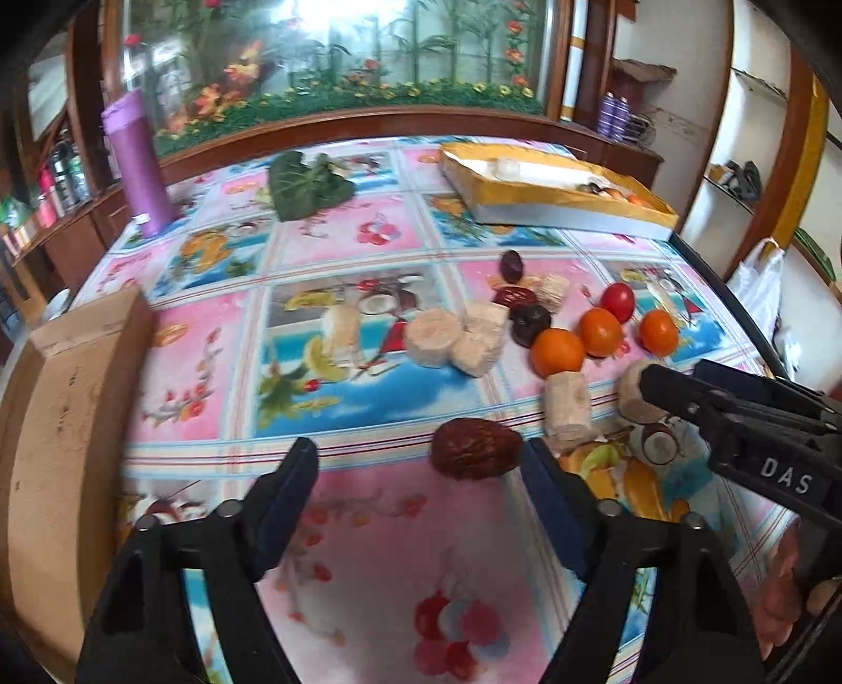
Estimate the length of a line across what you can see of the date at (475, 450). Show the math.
Real span ≈ 2.8 cm
Edge pixels: (475, 480), (477, 417)
Span in pixels = √((477 − 475)² + (480 − 417)²) = 63 px
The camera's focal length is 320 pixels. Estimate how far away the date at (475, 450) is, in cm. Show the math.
Distance from the camera = focal length × real span / span in pixels = 320 × 2.8 / 63 = 14.2 cm
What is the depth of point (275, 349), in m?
0.193
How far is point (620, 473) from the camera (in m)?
0.144
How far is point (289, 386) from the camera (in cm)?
17.6
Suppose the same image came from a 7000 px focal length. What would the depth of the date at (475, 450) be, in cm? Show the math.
Distance from the camera = focal length × real span / span in pixels = 7000 × 2.8 / 63 = 311.1 cm
